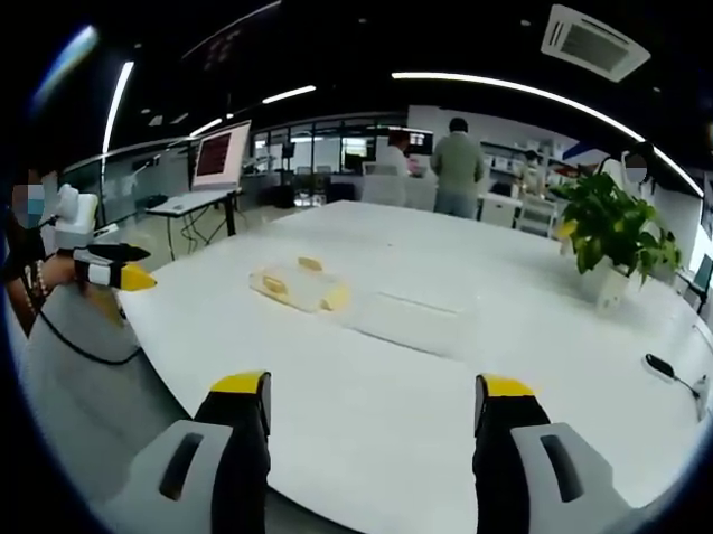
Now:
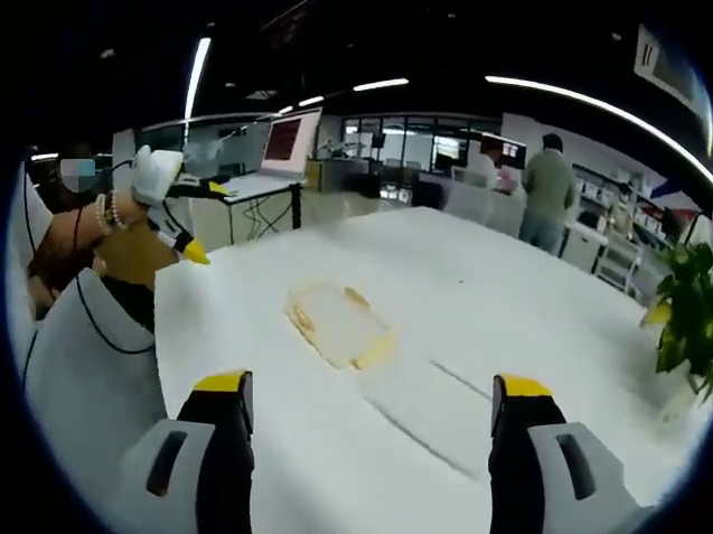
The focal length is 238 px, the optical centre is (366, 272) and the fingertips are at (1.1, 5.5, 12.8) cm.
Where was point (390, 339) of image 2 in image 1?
[346, 288]
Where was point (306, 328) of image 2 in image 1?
[278, 292]
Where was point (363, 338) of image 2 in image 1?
[325, 291]
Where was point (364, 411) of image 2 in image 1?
[345, 337]
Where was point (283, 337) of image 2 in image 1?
[257, 304]
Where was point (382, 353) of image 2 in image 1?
[344, 297]
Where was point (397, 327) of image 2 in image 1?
[349, 280]
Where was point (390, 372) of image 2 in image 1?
[355, 307]
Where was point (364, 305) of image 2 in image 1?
[318, 269]
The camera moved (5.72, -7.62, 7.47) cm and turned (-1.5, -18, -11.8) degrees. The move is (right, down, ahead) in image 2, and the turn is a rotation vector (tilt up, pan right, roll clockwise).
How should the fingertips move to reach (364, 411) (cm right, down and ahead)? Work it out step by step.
Match in image 1: (345, 337)
Lens distortion: too large to triangulate
Estimated depth ≈ 23.5 cm
Right of the camera ≈ -0.3 cm
Down from the camera ≈ 15.7 cm
Offset = (right, down, depth) - fingertips = (-0.3, 15.7, 23.5) - (1.1, 5.5, 12.8) = (-1.4, 10.2, 10.7) cm
Would the fingertips close on that exact spot? no
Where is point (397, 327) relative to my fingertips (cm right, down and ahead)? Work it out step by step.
Match in image 1: (349, 280)
Lens distortion: small
Without the rotation = (349, 280) rotated by (1.5, 18, 11.8) degrees = (424, 278)
Parallax in y = 278 - 327 = -49 px
Pixels from centre = 278 - 272 = 6 px
Depth = (focal length · move down - pixels from centre · move ahead) / parallax = (238 · (-7.62) - 6 · 7.47) / (-49) = (-1813.56 - 44.82) / (-49) = -1858.38 / (-49) = 37.9 cm
Right of the camera ≈ 5.1 cm
Down from the camera ≈ 9.0 cm
Offset = (right, down, depth) - fingertips = (5.1, 9.0, 37.9) - (1.1, 5.5, 12.8) = (4.0, 3.5, 25.1) cm
Would the fingertips close on that exact spot? no
